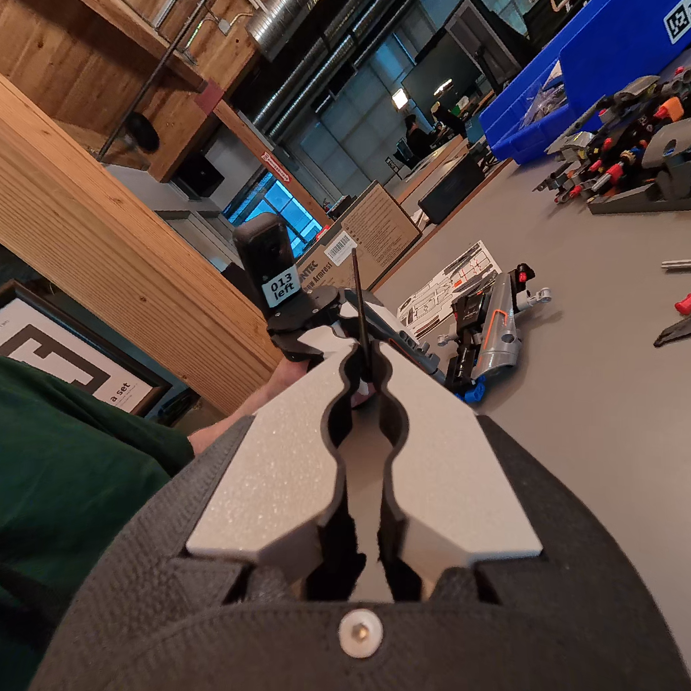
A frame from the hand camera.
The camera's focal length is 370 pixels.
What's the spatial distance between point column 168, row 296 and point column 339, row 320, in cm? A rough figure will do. 51
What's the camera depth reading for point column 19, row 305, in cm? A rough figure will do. 68
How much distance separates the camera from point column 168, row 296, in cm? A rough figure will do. 71
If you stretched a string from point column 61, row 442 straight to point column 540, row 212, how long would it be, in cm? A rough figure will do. 52
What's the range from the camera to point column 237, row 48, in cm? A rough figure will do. 469
